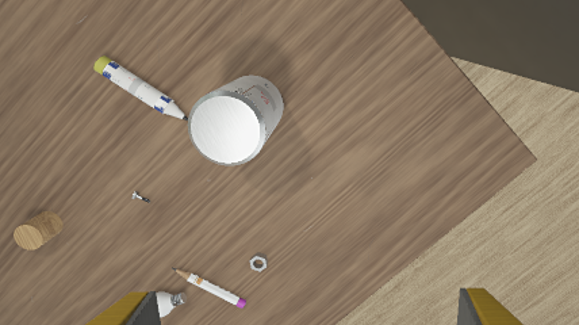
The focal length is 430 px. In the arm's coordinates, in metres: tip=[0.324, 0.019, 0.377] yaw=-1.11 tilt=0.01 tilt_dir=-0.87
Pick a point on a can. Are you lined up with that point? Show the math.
Can: at (236, 119)
Spot straight below the gripper: (335, 91)
Error right in the image ≈ -0.081 m
Error up in the image ≈ -0.006 m
Image right, in the arm's axes = (cos(yaw), sin(yaw)) = (cos(-1.11), sin(-1.11)) = (0.445, -0.896)
Image up, in the arm's axes = (-sin(yaw), cos(yaw)) = (0.896, 0.445)
Move = error right × image right + error up × image up = -0.081 × (0.445, -0.896) + (-0.006) × (0.896, 0.445) = (-0.041, 0.070) m
Target = tip + move = (0.324, 0.019) + (-0.041, 0.070) = (0.283, 0.089) m
Distance to move = √((-0.041)² + 0.070²) = 0.081 m
Lined up (within 0.02 m)? 0.081 ≥ 0.02, so no
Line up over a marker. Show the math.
Marker: at (137, 87)
Spot straight below the gripper: (335, 91)
Error right in the image ≈ -0.208 m
Error up in the image ≈ 0.008 m
Image right, in the arm's axes = (cos(yaw), sin(yaw)) = (cos(-1.11), sin(-1.11)) = (0.445, -0.896)
Image up, in the arm's axes = (-sin(yaw), cos(yaw)) = (0.896, 0.445)
Move = error right × image right + error up × image up = -0.208 × (0.445, -0.896) + 0.008 × (0.896, 0.445) = (-0.085, 0.190) m
Target = tip + move = (0.324, 0.019) + (-0.085, 0.190) = (0.239, 0.209) m
Distance to move = √((-0.085)² + 0.190²) = 0.208 m
Already lined up (within 0.02 m)? 0.208 ≥ 0.02, so no
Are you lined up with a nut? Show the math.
Nut: at (260, 257)
Spot straight below the gripper: (335, 91)
Error right in the image ≈ -0.093 m
Error up in the image ≈ -0.202 m
Image right, in the arm's axes = (cos(yaw), sin(yaw)) = (cos(-1.11), sin(-1.11)) = (0.445, -0.896)
Image up, in the arm's axes = (-sin(yaw), cos(yaw)) = (0.896, 0.445)
Move = error right × image right + error up × image up = -0.093 × (0.445, -0.896) + (-0.202) × (0.896, 0.445) = (-0.222, -0.007) m
Target = tip + move = (0.324, 0.019) + (-0.222, -0.007) = (0.102, 0.012) m
Distance to move = √((-0.222)² + (-0.007)²) = 0.222 m
Lined up (within 0.02 m)? 0.222 ≥ 0.02, so no
